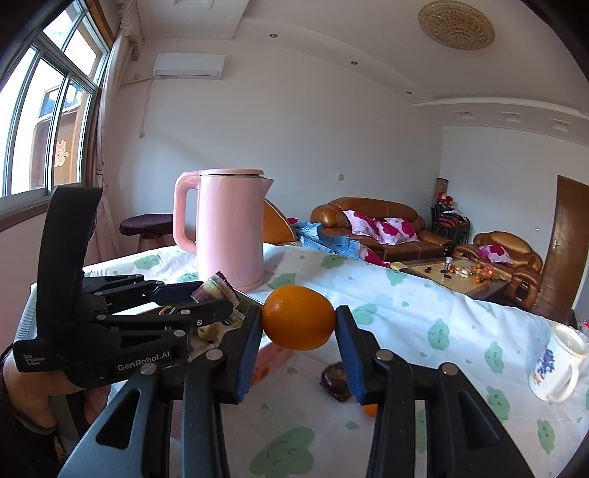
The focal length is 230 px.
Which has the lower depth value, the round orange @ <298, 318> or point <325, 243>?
round orange @ <298, 318>

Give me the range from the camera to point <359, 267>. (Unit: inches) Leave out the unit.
17.5

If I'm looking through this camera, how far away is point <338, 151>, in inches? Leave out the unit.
109.6

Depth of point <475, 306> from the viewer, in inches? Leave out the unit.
12.4

